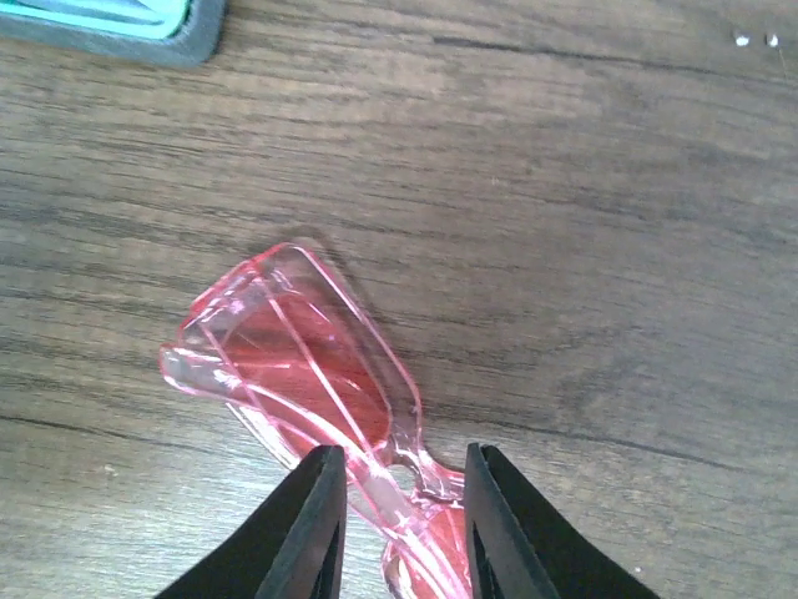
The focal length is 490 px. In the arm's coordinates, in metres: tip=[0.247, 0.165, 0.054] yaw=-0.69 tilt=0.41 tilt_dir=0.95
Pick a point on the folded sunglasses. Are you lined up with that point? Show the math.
Folded sunglasses: pixel (299, 350)
Where the gripper would land: (408, 416)
Offset right in the image ≈ -0.032 m
Offset up in the image ≈ 0.019 m
Image right, in the arm's axes = (cos(yaw), sin(yaw)) = (cos(-0.69), sin(-0.69)) = (0.771, -0.637)
Image up, in the arm's axes = (-sin(yaw), cos(yaw)) = (0.637, 0.771)
Move = offset right × image right + offset up × image up = -0.032 × (0.771, -0.637) + 0.019 × (0.637, 0.771) = (-0.013, 0.035) m
New position = tip + move = (0.247, 0.165) + (-0.013, 0.035) = (0.234, 0.200) m
Length of the move = √((-0.013)² + 0.035²) = 0.037 m
Lined up (within 0.02 m)? 0.037 ≥ 0.02, so no
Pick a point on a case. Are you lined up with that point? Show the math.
Case: pixel (125, 25)
Where the gripper would land: (408, 416)
Offset right in the image ≈ -0.070 m
Offset up in the image ≈ 0.100 m
Image right, in the arm's axes = (cos(yaw), sin(yaw)) = (cos(-0.69), sin(-0.69)) = (0.771, -0.637)
Image up, in the arm's axes = (-sin(yaw), cos(yaw)) = (0.637, 0.771)
Move = offset right × image right + offset up × image up = -0.070 × (0.771, -0.637) + 0.100 × (0.637, 0.771) = (0.010, 0.122) m
New position = tip + move = (0.247, 0.165) + (0.010, 0.122) = (0.257, 0.287) m
Length of the move = √(0.010² + 0.122²) = 0.122 m
Lined up (within 0.02 m)? 0.122 ≥ 0.02, so no
